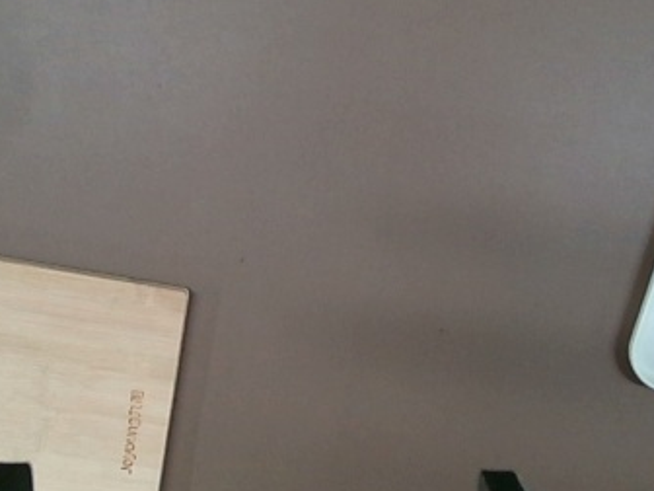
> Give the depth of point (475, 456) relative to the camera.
627 millimeters
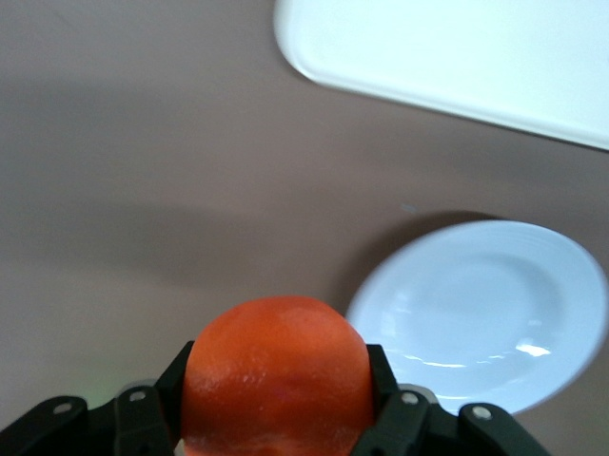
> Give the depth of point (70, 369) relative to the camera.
382 millimeters
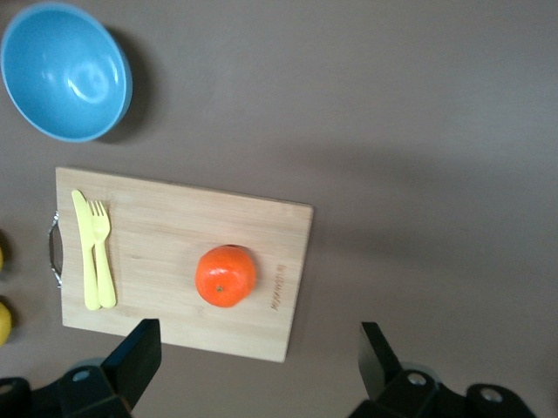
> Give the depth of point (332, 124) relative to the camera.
411 millimeters
